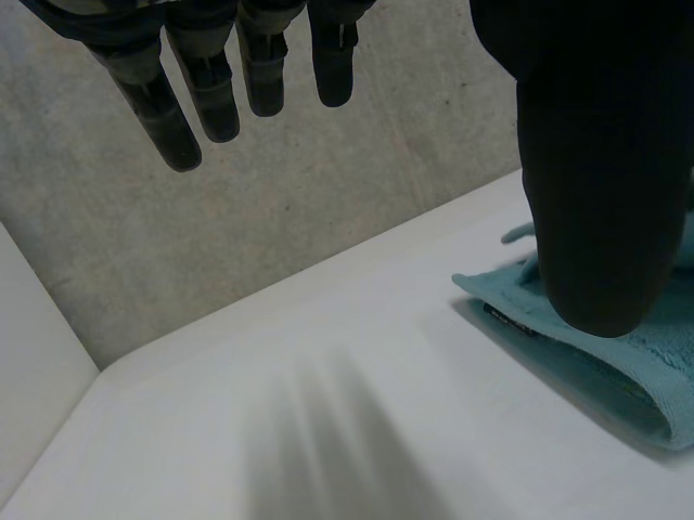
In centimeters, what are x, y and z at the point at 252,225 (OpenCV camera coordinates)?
(-14.7, -5.8, 65.4)

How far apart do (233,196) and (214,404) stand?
34.7 cm

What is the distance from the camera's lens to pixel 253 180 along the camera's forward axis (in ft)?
2.104

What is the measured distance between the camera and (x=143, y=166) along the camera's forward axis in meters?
0.602

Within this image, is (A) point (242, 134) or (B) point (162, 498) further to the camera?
(A) point (242, 134)

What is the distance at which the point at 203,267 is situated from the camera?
25.55 inches

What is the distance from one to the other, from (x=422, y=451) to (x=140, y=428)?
0.922 feet

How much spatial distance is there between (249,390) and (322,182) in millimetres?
375

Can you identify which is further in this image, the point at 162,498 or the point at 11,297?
the point at 11,297

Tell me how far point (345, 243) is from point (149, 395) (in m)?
0.364

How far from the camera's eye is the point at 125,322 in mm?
637

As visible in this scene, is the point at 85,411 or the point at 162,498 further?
the point at 85,411

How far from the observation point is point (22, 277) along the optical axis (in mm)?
548

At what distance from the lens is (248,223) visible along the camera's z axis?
25.68 inches

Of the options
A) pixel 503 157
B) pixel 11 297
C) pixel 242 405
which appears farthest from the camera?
pixel 503 157

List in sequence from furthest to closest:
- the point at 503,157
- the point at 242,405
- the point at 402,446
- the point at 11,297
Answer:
the point at 503,157 → the point at 11,297 → the point at 242,405 → the point at 402,446

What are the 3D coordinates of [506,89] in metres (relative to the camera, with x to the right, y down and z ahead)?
(0.267, -0.294, 0.712)

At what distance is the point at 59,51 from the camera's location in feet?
1.810

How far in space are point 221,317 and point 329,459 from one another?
39.0 centimetres

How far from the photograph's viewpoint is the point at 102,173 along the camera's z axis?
0.592 meters

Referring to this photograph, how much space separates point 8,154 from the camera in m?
0.562

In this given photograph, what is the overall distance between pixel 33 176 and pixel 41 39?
17.6cm

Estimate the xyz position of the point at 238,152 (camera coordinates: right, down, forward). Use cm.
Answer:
(-16.3, -16.5, 62.8)
